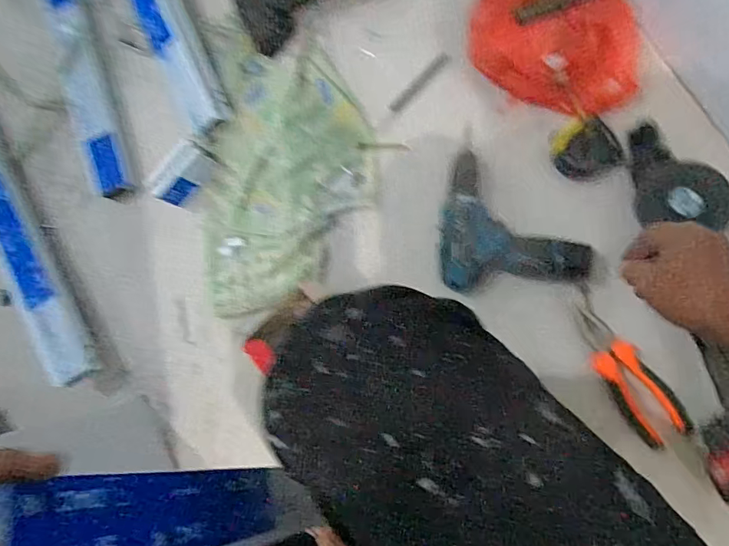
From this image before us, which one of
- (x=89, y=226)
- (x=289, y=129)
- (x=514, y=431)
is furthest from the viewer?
(x=89, y=226)

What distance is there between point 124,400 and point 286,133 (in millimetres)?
489

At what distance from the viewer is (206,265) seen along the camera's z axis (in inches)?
28.55

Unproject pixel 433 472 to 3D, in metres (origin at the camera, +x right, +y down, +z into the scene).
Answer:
(0.049, 0.142, 0.342)

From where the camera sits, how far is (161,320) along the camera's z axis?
76.4 centimetres

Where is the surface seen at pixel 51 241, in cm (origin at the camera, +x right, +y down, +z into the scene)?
(-49.5, -5.0, 76.0)

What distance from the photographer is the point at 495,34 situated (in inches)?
24.70

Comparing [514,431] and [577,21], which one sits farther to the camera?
[577,21]

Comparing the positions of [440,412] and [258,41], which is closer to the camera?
[440,412]

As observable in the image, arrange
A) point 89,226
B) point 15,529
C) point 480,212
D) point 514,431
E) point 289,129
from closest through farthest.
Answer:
point 15,529 < point 514,431 < point 480,212 < point 289,129 < point 89,226

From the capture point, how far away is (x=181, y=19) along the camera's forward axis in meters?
0.700

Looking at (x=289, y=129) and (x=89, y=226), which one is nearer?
(x=289, y=129)

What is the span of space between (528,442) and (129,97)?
0.767 m

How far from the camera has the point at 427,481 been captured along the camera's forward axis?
34.0 cm

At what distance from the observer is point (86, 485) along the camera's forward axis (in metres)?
0.234

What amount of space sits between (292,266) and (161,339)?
258 millimetres

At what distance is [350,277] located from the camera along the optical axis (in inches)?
27.11

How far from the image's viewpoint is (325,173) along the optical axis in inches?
27.66

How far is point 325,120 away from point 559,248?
37.0 cm

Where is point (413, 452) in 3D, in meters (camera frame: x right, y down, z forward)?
(0.035, 0.128, 0.343)

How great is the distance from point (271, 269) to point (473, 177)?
0.312 meters

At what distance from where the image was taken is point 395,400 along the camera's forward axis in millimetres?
345

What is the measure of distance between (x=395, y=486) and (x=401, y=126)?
515mm
